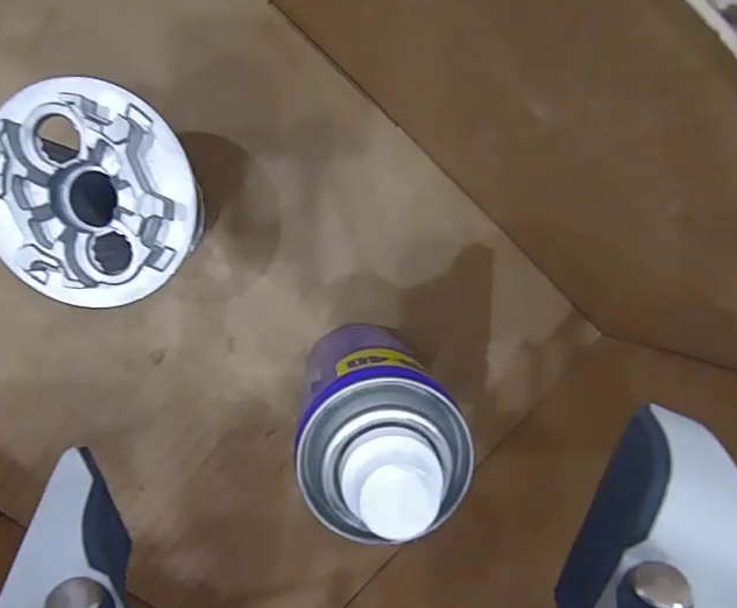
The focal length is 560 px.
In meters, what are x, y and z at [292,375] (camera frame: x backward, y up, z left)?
(-0.224, -0.032, 0.031)

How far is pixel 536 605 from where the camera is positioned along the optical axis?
0.496ft

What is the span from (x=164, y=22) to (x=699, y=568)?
0.729 ft

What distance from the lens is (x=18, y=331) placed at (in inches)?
8.46

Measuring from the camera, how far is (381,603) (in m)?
0.215

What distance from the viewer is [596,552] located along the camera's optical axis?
0.087 m

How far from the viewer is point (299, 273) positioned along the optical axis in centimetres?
22.1

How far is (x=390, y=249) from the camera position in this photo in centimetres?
22.3

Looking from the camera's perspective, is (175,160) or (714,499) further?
(175,160)

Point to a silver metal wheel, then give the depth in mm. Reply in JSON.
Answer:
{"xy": [85, 192], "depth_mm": 160}

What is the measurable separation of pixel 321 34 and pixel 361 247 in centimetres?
7.2

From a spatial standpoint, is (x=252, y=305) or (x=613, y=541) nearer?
(x=613, y=541)

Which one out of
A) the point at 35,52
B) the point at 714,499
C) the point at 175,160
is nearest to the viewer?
the point at 714,499

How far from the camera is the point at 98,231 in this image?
0.160m

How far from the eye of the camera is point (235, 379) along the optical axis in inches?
8.78

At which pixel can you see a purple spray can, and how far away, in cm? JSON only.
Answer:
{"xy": [384, 452], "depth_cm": 11.6}

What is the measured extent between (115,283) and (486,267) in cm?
13.3

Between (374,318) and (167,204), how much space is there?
93 millimetres

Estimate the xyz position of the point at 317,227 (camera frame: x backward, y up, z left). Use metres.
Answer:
(-0.220, 0.025, 0.020)
